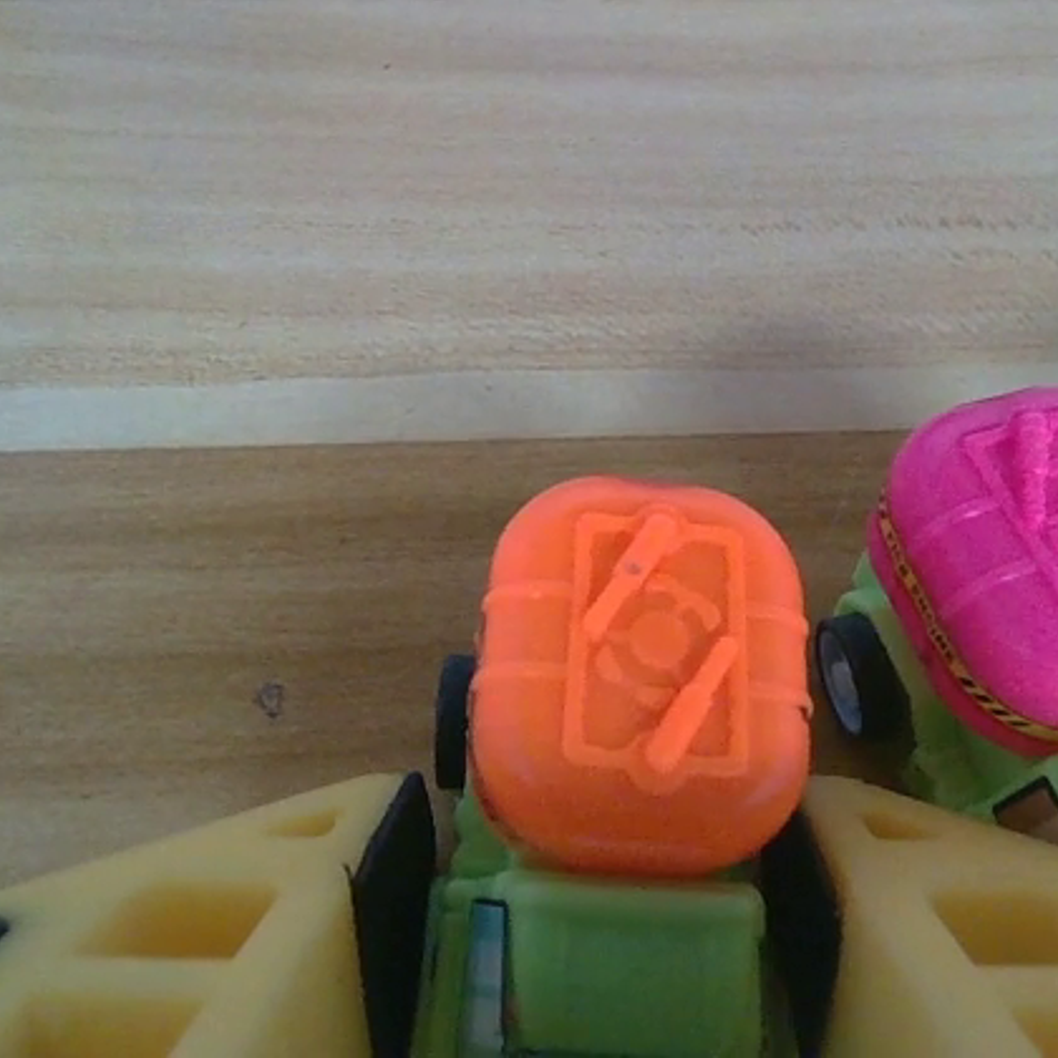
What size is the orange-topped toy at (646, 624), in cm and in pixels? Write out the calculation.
Actual size ≈ 2.8 cm
Edges: (631, 872), (656, 485)
Size in the image = sqrt((656 - 631)^2 + (872 - 485)^2) = 388 px
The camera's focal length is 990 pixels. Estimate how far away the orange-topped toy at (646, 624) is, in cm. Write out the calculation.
Distance = focal length * actual size / size in the image = 990 * 2.8 / 388 = 7.1 cm
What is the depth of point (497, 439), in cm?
12.0
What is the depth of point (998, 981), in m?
0.057
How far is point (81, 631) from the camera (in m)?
0.106
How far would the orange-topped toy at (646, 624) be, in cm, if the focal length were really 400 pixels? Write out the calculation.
Distance = focal length * actual size / size in the image = 400 * 2.8 / 388 = 2.9 cm
